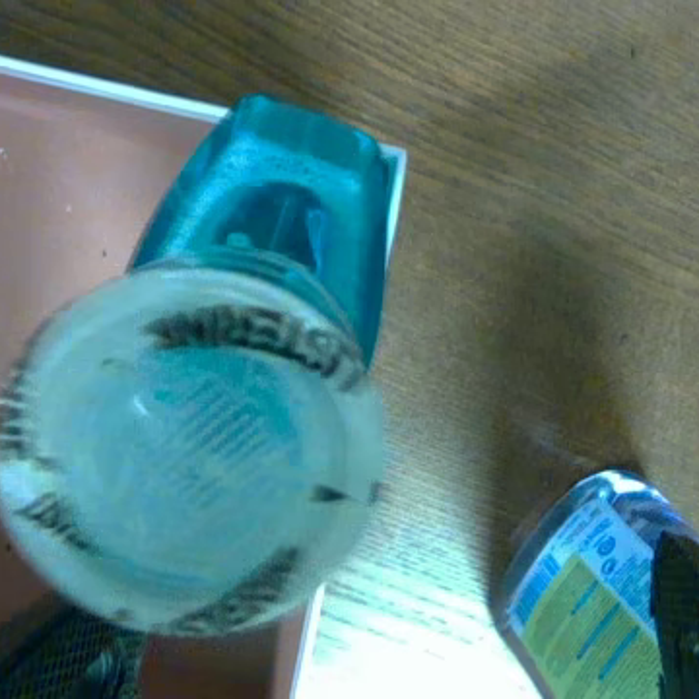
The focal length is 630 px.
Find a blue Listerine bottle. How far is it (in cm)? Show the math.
Position in the image: (191, 455)
Edge pixels: (119, 280), (374, 502)
Span in pixels = √((374 - 119)² + (502 - 280)²) = 338 px
Actual span ≈ 2.6 cm
Depth = focal length × actual span / span in pixels = 630 × 2.6 / 338 = 4.8 cm
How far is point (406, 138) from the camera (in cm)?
21.8
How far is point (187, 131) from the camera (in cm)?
20.8
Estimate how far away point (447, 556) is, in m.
0.247
